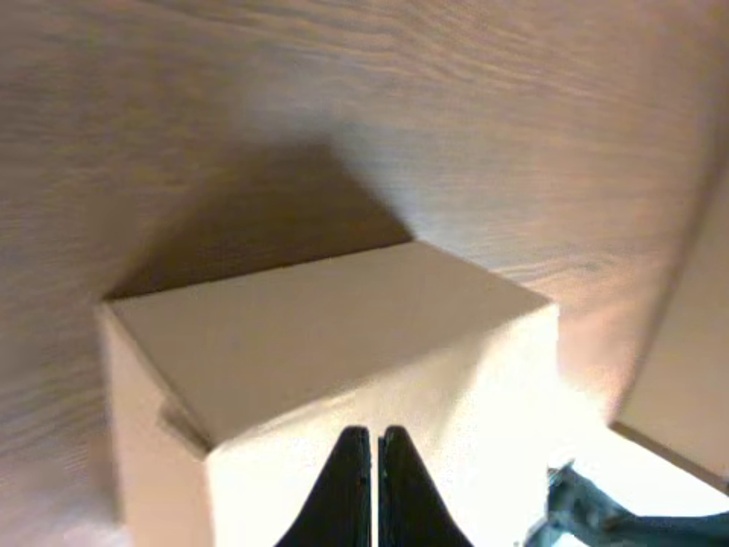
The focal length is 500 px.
In this image, the depth of pixel <75, 139> is roughly 18 cm.
The estimated distance from pixel <227, 140> to pixel <533, 117> is 24 cm.
The distance from the camera to pixel <307, 485> is 17 cm.
